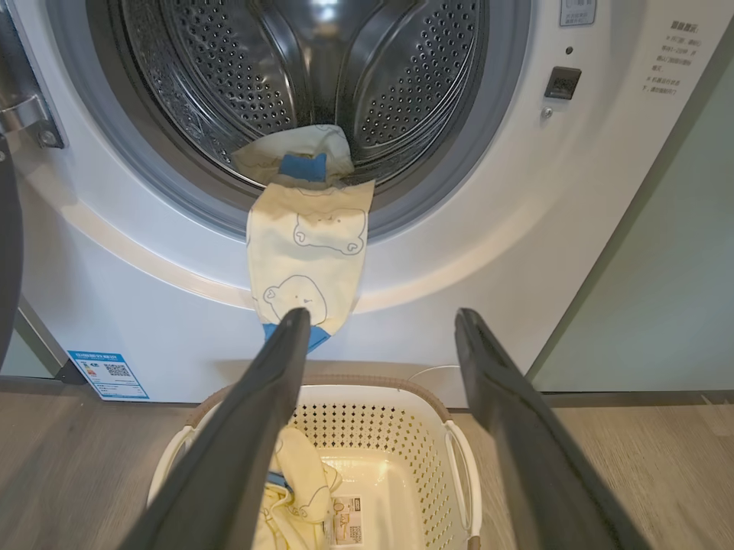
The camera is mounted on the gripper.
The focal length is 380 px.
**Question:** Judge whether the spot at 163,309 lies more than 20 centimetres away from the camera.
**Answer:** Yes

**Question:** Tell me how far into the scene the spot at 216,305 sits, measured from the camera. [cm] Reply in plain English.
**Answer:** The spot at 216,305 sits about 40.5 centimetres away.

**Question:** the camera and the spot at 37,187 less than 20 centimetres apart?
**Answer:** No

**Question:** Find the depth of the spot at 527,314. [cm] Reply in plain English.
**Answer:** Looks like 41.7 centimetres.

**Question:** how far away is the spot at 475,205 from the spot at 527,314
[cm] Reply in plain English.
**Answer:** 15.8 centimetres

